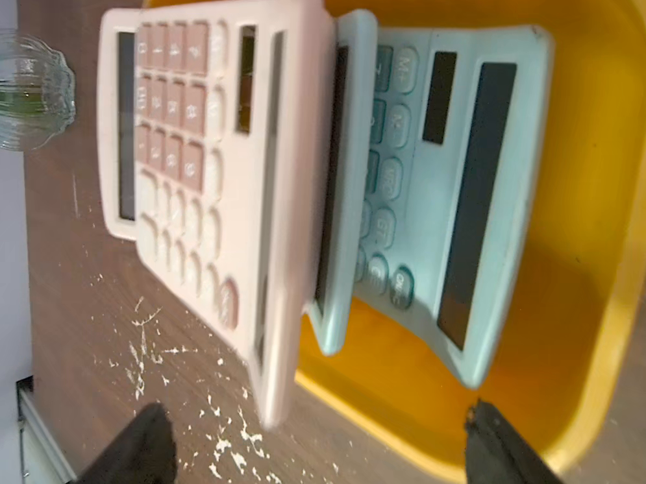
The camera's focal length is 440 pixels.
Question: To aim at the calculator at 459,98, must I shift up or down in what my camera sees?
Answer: up

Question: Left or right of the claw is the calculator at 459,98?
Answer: right

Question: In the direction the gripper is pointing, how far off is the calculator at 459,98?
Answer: 8.9 cm

